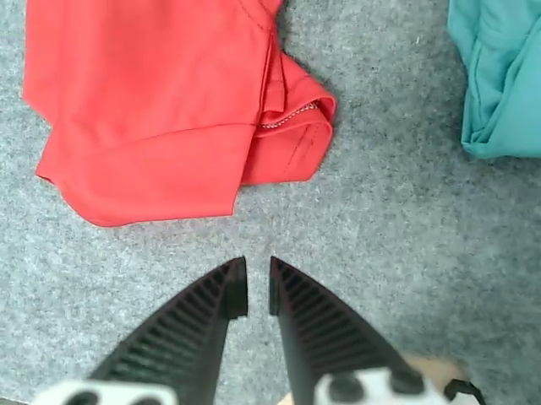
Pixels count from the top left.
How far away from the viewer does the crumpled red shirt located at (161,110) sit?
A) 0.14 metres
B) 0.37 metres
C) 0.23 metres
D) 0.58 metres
C)
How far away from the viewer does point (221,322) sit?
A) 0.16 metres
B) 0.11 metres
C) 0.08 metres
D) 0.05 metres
B)
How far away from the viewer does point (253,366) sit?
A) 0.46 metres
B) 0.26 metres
B)
